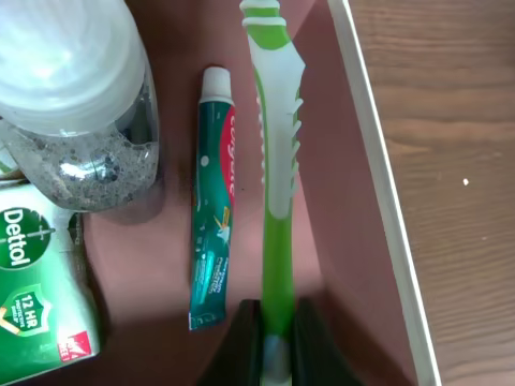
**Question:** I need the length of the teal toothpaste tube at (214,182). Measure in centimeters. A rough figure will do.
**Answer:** Estimated 15 cm.

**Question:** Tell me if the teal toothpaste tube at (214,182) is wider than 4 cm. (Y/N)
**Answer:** N

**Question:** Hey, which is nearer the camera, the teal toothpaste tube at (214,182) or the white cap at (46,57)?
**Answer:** It looks like the white cap is nearer.

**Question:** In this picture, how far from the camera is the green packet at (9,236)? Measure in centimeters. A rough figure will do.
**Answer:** Roughly 15 cm from the viewpoint.

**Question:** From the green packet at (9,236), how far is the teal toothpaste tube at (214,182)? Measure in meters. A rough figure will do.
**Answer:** roughly 0.10 m

